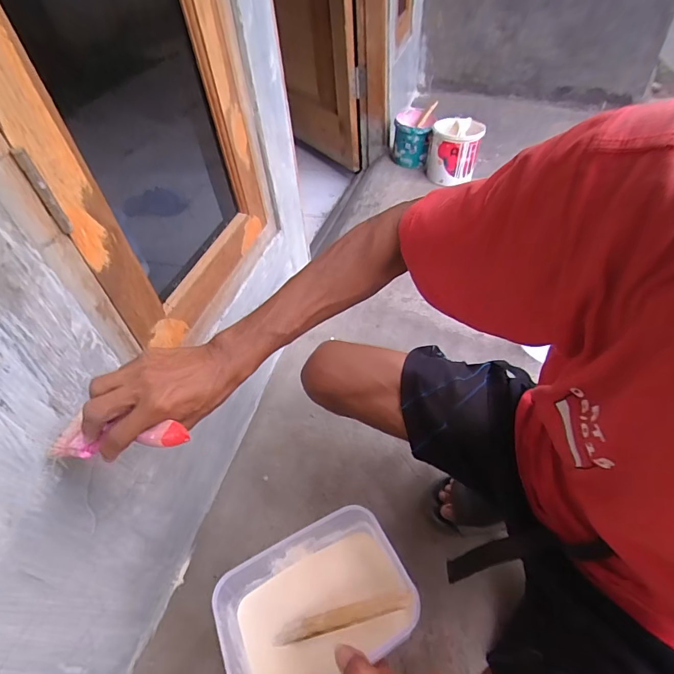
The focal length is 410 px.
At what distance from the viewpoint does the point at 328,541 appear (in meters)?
0.502

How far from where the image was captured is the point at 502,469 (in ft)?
1.913

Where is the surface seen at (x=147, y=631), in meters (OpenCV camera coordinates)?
(-0.288, 0.448, 0.621)

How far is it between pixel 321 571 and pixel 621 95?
2442 millimetres

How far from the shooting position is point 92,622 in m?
0.505

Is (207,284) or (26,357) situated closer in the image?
(26,357)

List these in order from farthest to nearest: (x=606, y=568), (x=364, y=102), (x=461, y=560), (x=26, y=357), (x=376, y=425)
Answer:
1. (x=364, y=102)
2. (x=376, y=425)
3. (x=461, y=560)
4. (x=606, y=568)
5. (x=26, y=357)

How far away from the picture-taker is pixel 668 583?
0.967ft

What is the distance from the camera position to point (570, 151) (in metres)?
0.244

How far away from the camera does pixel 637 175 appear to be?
8.21 inches

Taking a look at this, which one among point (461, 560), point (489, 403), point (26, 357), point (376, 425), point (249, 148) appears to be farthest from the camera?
point (249, 148)

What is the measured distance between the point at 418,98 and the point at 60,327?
82.43 inches

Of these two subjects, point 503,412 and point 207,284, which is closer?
point 503,412

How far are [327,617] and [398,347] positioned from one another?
68.0 centimetres

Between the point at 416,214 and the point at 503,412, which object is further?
the point at 503,412

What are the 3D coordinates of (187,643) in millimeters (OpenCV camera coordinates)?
(-230, 471, 627)

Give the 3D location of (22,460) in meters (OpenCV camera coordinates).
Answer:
(-0.296, 0.116, 0.384)

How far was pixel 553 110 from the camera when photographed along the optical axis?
6.410 ft

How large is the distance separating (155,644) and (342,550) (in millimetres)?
370

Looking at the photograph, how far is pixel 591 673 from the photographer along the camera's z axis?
39.3cm

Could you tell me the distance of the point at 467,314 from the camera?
37.6 cm

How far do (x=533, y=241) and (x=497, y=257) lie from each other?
0.120ft

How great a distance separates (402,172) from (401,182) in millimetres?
39
